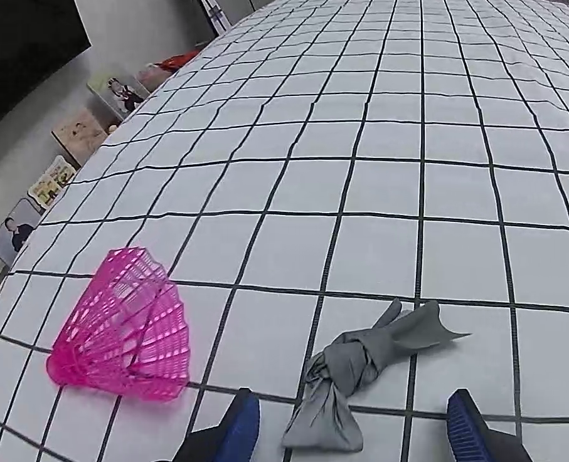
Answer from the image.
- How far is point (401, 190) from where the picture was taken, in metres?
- About 0.175 m
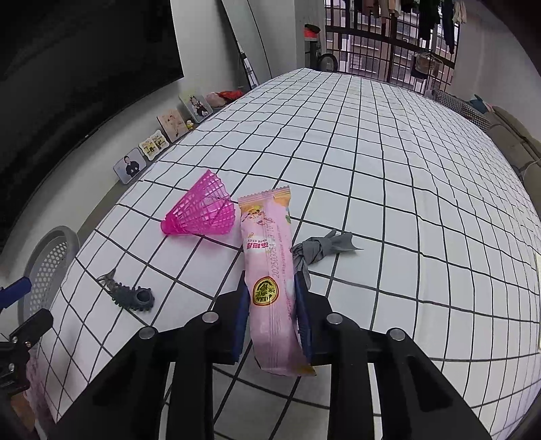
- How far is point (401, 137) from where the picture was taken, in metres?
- About 0.268 m
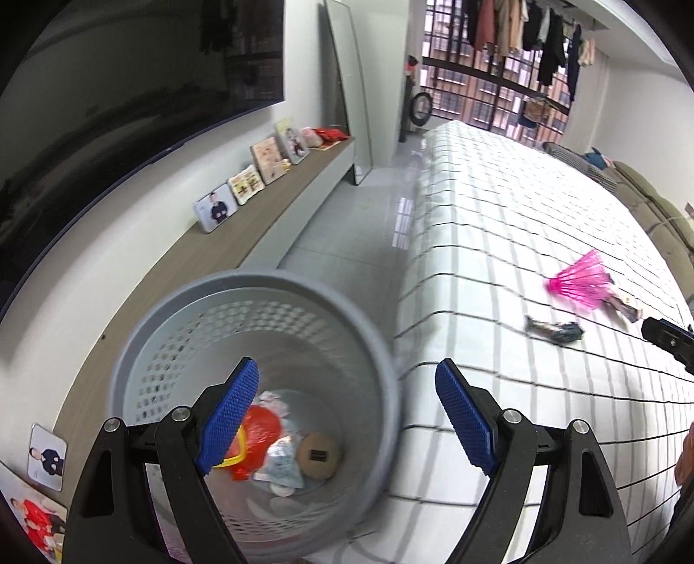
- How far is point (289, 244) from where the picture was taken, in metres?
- About 1.055 m
